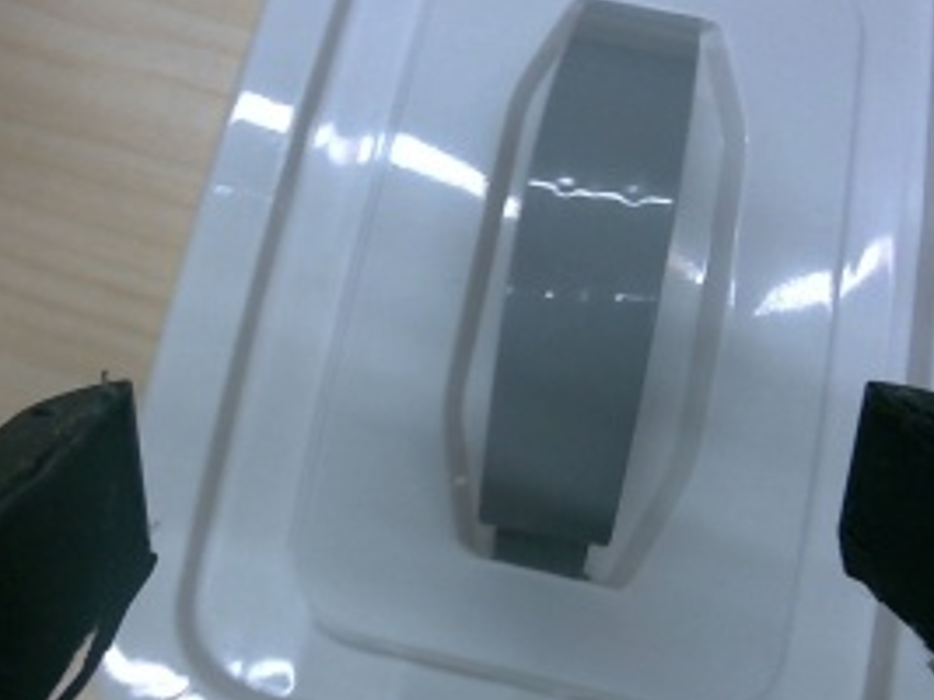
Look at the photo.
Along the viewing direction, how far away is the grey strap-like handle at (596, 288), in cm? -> That's 12.3cm.
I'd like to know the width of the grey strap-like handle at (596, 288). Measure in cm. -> About 2.5cm.
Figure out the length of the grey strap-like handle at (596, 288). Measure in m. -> Best guess, 0.106m.
